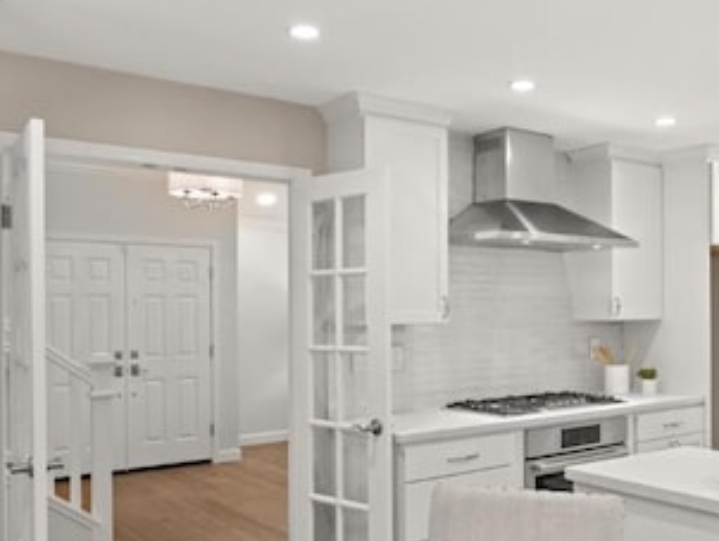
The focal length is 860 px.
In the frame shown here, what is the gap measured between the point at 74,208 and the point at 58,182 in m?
0.24

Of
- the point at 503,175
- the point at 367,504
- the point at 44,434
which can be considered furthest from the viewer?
the point at 503,175

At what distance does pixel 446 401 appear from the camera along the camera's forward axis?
14.8 feet

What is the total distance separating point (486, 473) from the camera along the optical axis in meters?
3.82

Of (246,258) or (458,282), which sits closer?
(458,282)

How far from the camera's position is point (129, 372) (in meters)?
7.99

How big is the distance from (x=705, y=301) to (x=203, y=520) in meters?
3.64

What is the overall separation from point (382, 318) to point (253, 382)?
5.65m

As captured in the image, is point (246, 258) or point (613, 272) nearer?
point (613, 272)

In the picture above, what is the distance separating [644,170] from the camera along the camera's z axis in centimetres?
504

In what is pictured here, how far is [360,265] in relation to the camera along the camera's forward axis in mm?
3732

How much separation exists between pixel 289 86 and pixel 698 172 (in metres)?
2.54

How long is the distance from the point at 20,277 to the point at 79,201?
494 cm

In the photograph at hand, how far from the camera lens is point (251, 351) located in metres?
8.92

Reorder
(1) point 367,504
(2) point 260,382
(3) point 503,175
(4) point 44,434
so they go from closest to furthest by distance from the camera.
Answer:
(4) point 44,434 → (1) point 367,504 → (3) point 503,175 → (2) point 260,382

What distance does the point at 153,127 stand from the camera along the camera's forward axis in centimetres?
375

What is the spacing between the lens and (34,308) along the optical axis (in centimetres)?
266

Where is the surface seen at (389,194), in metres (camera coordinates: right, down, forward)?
(0.13, -0.30, 3.53)

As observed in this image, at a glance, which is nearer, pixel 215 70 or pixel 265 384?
pixel 215 70

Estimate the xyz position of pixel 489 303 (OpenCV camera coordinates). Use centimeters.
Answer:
(73, 19, 474)

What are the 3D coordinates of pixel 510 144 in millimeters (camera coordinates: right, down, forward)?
(800, -647, 4497)

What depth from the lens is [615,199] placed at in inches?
192

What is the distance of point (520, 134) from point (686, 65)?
1.24 metres
